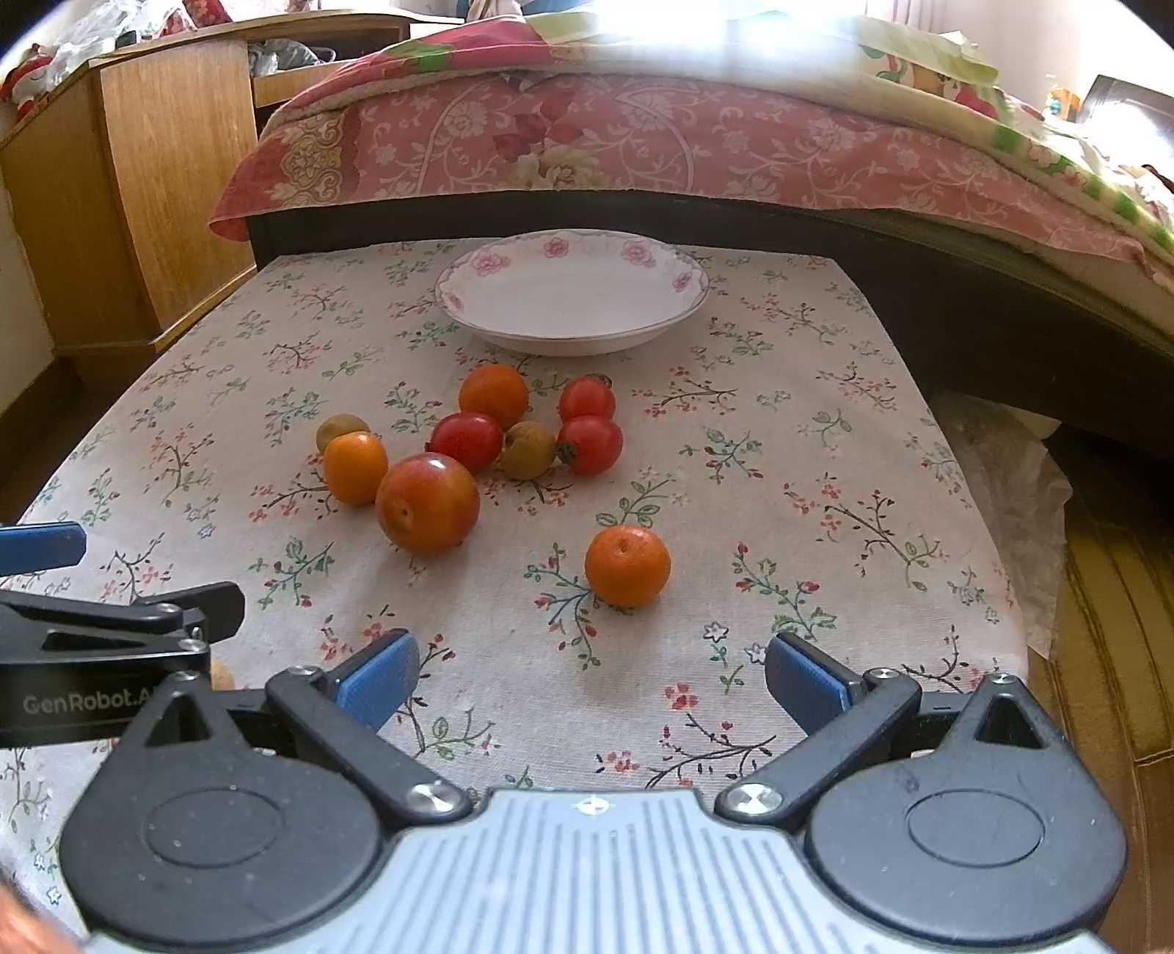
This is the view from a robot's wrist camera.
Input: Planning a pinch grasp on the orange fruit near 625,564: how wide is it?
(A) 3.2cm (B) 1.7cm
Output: (A)
